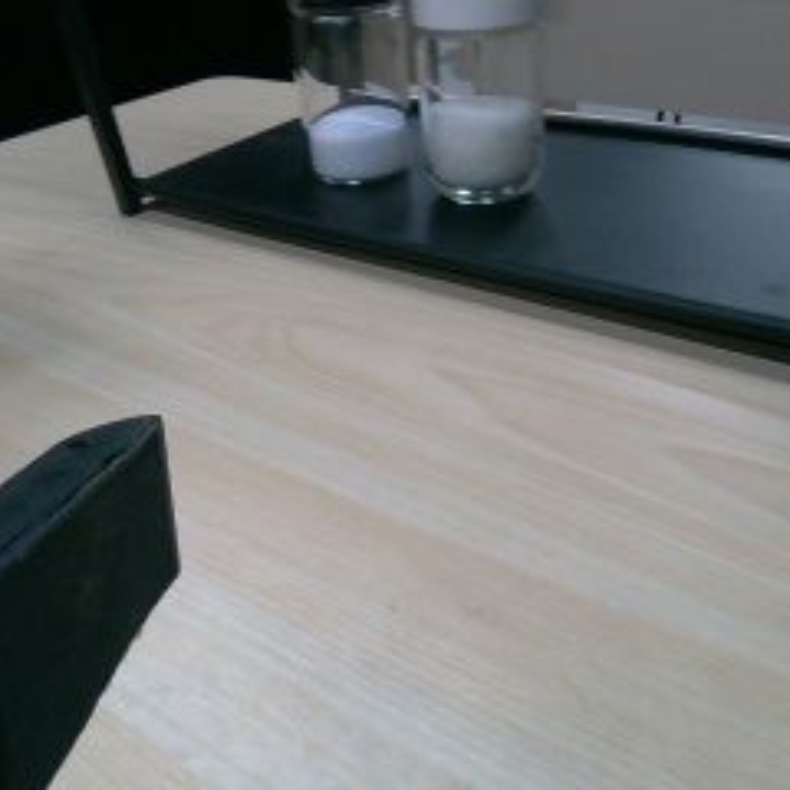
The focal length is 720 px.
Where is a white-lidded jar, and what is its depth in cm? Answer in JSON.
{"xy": [475, 37], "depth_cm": 30.3}
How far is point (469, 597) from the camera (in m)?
0.181
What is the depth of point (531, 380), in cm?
25.4
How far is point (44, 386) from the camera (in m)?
0.264
